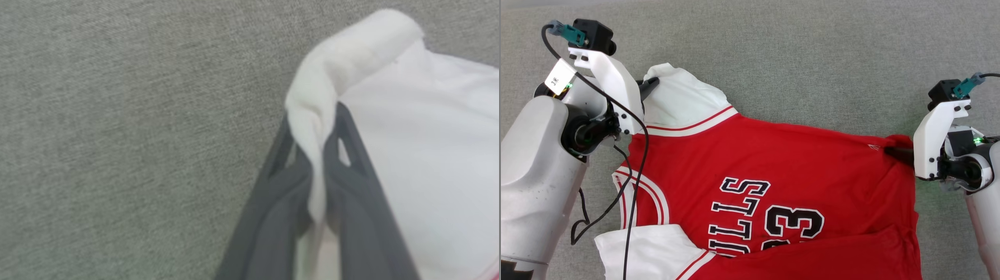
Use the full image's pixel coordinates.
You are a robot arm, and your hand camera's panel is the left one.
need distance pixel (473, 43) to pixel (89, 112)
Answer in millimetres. roughly 171 mm
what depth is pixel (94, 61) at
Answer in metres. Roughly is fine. About 0.17 m from the camera.
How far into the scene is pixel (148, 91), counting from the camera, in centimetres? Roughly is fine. That's 17 cm.
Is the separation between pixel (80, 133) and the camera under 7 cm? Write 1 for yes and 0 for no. 0
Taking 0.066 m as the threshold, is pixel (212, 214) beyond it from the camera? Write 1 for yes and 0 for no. 1
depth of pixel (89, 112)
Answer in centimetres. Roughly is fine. Roughly 17 cm from the viewpoint.
